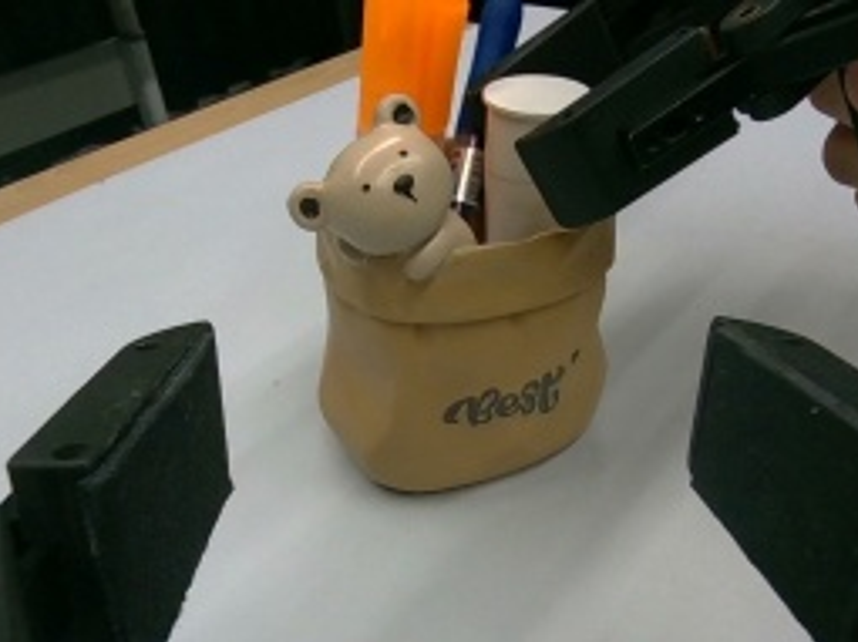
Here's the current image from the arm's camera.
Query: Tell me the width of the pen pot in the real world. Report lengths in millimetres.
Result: 79mm
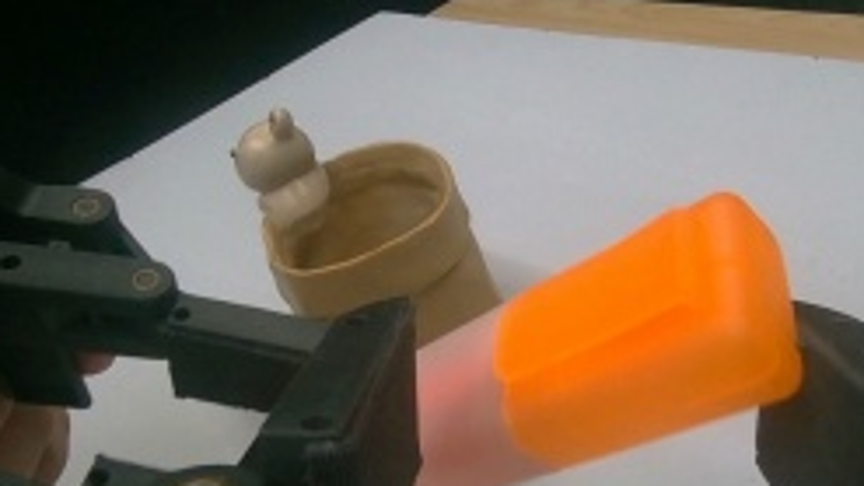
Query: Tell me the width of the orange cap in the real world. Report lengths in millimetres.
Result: 23mm
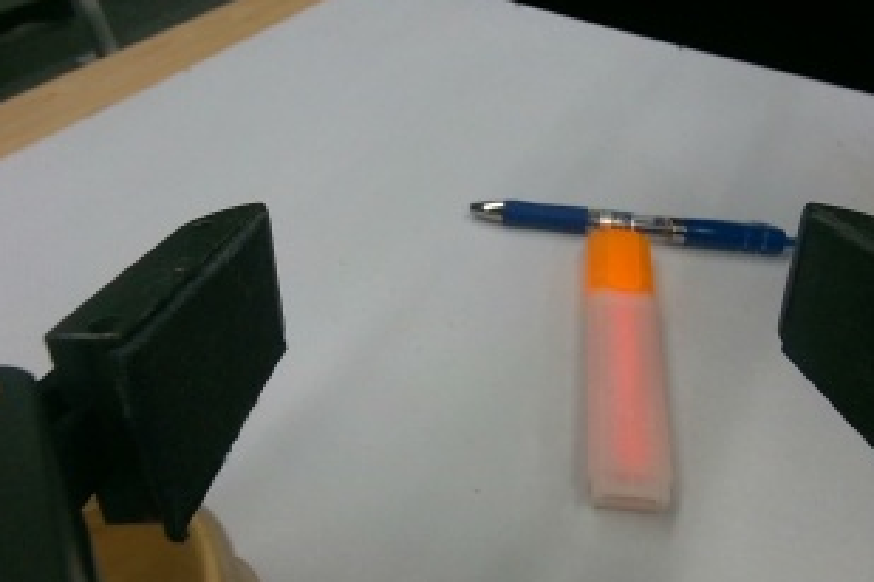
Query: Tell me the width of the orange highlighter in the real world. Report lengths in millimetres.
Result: 28mm
